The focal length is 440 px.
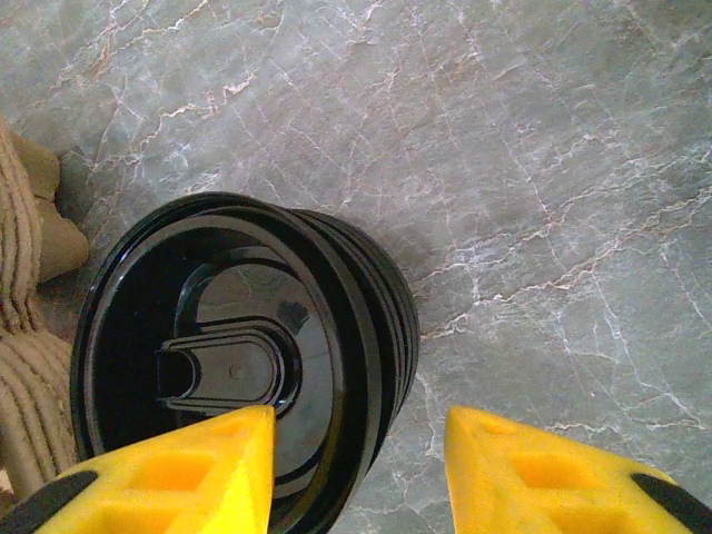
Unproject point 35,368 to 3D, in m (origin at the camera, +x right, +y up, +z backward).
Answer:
(-0.113, -0.037, -0.149)

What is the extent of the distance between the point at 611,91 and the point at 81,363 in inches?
7.17

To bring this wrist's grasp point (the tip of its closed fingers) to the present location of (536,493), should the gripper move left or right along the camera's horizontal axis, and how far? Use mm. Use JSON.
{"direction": "right", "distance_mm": 24}

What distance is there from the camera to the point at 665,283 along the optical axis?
140mm

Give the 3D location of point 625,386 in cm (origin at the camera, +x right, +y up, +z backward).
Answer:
(8.9, -4.1, -14.5)

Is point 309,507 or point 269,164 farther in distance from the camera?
point 269,164

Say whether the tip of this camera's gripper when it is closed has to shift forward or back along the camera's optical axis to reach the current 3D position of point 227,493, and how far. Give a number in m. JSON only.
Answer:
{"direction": "back", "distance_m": 0.032}

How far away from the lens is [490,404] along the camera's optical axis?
158 millimetres

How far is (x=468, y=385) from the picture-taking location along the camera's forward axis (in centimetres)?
16.0

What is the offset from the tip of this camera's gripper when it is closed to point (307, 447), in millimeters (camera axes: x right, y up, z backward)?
(-14, -14, -22)

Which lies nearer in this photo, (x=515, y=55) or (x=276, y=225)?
(x=276, y=225)

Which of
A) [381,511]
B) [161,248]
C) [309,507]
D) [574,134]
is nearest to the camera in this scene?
[309,507]

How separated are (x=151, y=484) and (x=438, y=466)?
0.123 m

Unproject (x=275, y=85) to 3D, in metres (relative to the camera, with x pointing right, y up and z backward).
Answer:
(-0.035, 0.073, -0.178)

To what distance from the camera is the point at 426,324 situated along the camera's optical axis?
164 millimetres

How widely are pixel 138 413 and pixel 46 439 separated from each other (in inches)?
1.66

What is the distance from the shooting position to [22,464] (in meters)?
0.130

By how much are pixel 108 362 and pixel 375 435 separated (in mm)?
78

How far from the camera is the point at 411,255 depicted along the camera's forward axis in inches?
6.47

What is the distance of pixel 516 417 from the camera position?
0.156 m

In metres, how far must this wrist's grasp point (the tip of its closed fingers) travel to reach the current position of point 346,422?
0.011

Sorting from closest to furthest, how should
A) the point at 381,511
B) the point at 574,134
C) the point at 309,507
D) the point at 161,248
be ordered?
the point at 309,507, the point at 161,248, the point at 574,134, the point at 381,511

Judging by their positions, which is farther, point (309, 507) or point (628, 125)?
point (628, 125)

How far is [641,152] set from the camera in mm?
140

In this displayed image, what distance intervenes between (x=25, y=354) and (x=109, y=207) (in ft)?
0.264

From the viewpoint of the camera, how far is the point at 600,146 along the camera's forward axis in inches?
5.64
